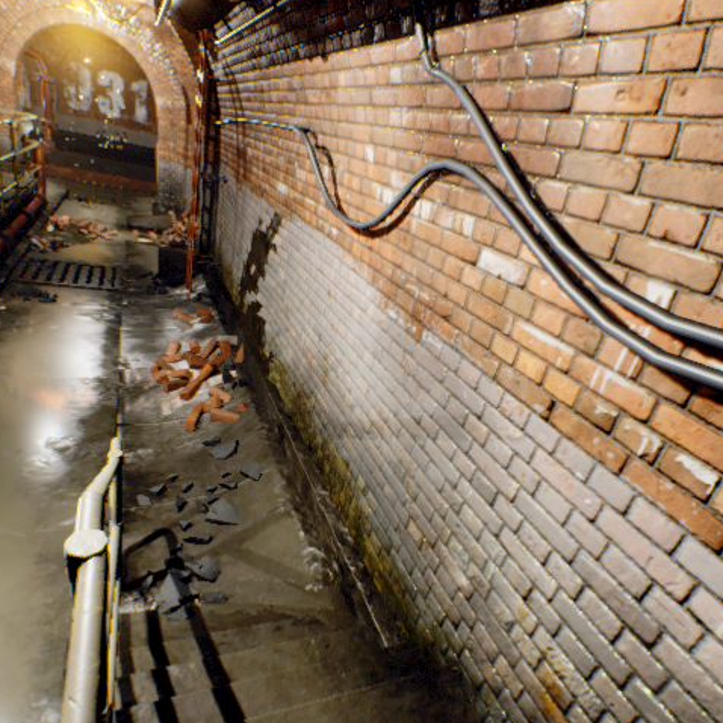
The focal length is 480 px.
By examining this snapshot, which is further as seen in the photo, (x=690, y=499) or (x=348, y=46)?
(x=348, y=46)

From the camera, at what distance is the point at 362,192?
308 centimetres

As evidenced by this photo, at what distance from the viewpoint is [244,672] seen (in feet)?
7.29

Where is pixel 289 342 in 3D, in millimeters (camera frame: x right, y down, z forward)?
(-671, -161, 4528)

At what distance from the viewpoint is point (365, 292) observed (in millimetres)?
3063

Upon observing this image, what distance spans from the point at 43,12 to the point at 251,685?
14.7 m

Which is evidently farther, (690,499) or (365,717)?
(365,717)

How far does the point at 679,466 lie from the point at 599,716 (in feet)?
2.80

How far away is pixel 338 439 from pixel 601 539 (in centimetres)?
214

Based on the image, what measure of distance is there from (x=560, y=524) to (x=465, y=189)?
1.38m

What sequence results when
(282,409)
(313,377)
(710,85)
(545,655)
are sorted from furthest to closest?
(282,409)
(313,377)
(545,655)
(710,85)

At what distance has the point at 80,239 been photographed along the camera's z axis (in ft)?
35.1

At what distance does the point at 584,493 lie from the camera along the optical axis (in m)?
1.54

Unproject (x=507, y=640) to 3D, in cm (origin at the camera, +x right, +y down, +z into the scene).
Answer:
(57, 109, 182)

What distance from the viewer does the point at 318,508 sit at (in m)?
3.43

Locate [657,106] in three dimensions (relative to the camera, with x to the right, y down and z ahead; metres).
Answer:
(0.75, -0.64, 1.31)

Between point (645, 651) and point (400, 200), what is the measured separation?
2.08 metres

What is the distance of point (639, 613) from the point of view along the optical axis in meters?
1.35

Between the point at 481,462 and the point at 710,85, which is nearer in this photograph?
the point at 710,85

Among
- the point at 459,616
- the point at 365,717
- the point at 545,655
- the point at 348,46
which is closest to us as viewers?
the point at 545,655

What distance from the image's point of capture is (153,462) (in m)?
4.28

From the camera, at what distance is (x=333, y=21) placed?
304 centimetres

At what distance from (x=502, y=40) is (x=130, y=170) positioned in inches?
1046
